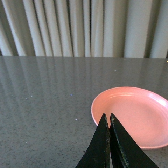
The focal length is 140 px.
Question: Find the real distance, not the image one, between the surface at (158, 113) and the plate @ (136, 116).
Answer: about 54 mm

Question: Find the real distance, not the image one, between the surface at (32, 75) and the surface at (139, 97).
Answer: about 392 mm

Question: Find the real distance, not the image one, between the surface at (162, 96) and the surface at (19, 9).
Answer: about 676 mm

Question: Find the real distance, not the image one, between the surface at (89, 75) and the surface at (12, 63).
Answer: about 368 mm

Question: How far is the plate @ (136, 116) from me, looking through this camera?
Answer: about 322 mm

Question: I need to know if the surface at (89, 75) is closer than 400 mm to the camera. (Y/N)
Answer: N

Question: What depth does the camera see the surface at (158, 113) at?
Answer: about 318 mm

